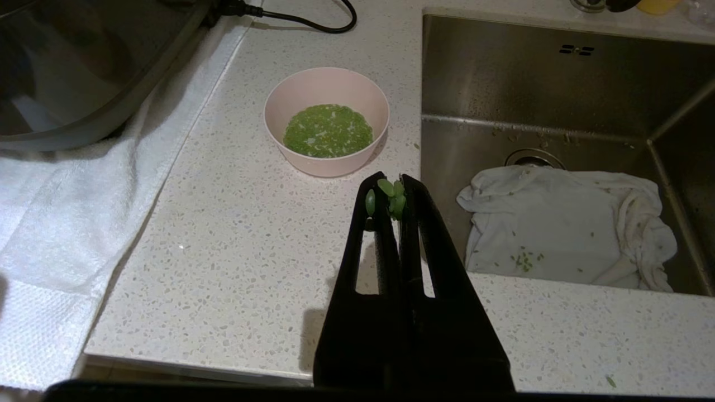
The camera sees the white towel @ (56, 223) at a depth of 318 mm.
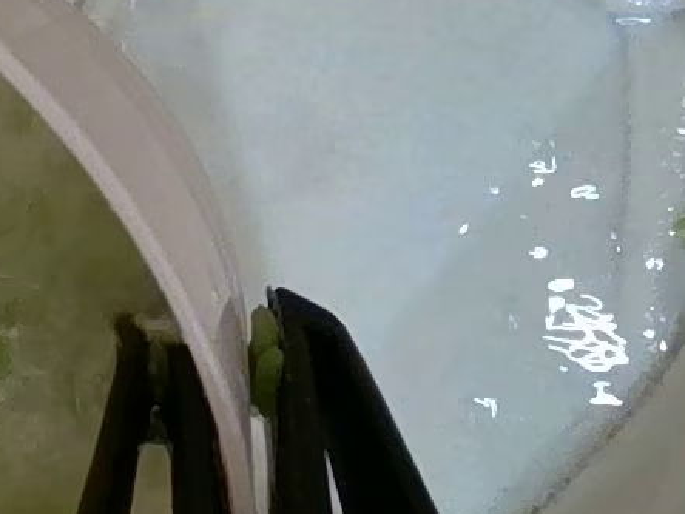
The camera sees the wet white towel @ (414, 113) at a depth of 336 mm.
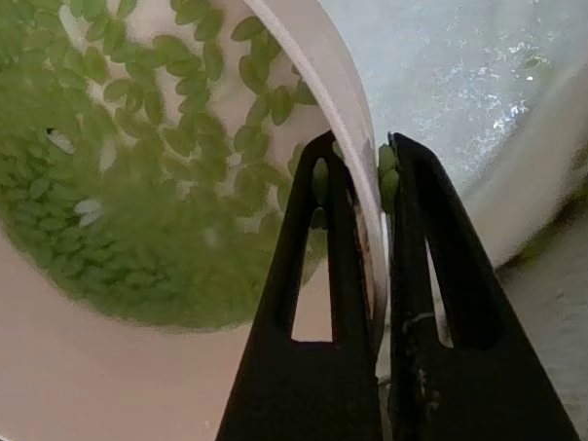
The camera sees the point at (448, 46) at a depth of 355 mm.
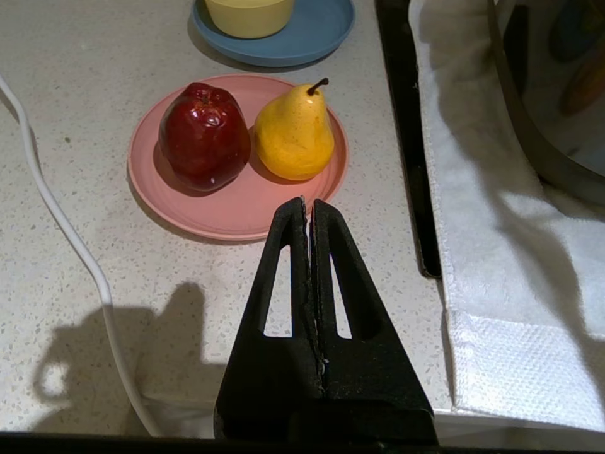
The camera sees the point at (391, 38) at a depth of 514 mm.
